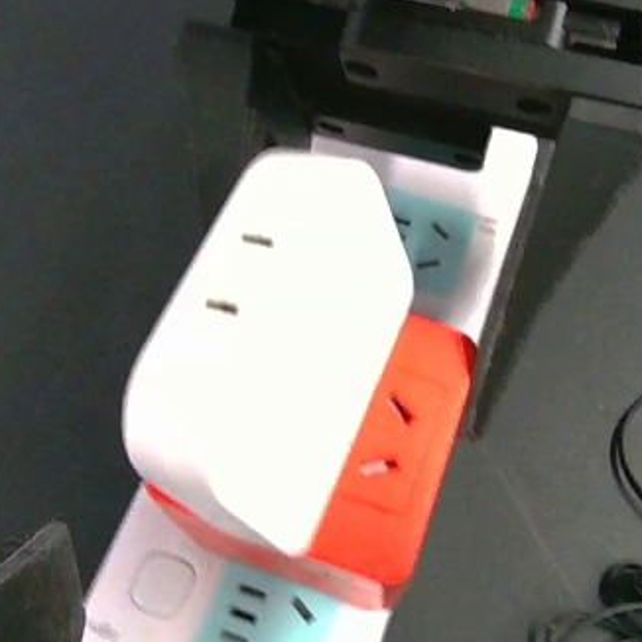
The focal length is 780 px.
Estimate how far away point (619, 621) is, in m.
0.235
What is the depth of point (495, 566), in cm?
24.2
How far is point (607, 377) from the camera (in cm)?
27.0
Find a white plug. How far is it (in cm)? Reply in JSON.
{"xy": [260, 361], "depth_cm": 11.9}
